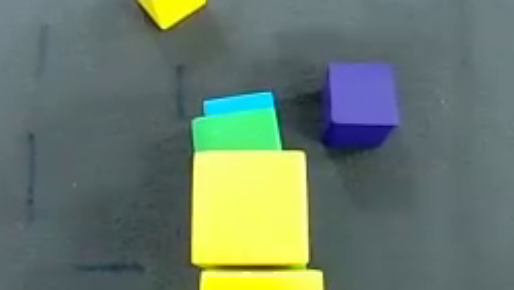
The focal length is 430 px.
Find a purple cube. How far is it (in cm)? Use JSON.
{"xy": [360, 114], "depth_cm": 18.4}
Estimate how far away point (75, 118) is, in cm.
21.6
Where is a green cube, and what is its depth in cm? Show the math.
Location: (237, 130)
Edge pixels: (192, 131), (278, 129)
Size in the image = √((278 - 192)² + (131 - 129)²) = 86 px
True size ≈ 3.0 cm
Distance from the camera = focal length × true size / size in the image = 430 × 3.0 / 86 = 15.0 cm
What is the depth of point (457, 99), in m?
0.220
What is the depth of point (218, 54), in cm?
22.6
